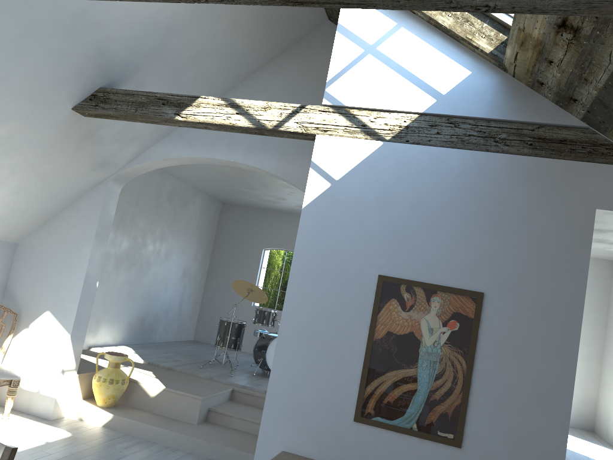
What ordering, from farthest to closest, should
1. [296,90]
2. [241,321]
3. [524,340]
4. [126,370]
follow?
1. [241,321]
2. [126,370]
3. [296,90]
4. [524,340]

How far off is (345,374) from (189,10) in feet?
10.8

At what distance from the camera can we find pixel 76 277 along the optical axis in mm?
5989

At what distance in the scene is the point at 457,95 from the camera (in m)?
3.95

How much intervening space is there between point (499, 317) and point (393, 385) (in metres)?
0.87

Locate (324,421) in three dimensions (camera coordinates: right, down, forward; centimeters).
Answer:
(13, 137, 379)

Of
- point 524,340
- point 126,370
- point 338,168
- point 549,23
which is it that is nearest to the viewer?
point 549,23

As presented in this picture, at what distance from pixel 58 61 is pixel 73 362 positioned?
338 centimetres

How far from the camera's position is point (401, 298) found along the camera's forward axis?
150 inches

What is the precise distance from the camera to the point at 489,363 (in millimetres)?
3582

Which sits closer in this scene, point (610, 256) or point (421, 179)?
point (421, 179)

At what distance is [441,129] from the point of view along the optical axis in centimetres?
395

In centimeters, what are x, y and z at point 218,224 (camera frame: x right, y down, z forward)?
(-187, -12, 1133)

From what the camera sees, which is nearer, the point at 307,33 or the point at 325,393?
the point at 325,393

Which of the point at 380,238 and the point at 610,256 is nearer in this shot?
the point at 380,238

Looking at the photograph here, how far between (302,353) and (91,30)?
3.02m

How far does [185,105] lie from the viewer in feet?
14.9

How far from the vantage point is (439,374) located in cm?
365

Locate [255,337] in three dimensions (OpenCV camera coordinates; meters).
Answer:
(-1.02, 2.17, 10.70)

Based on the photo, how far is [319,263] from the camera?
399 centimetres

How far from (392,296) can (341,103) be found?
5.08 ft

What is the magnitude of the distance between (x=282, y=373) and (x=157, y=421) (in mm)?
2712

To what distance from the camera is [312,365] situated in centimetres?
388
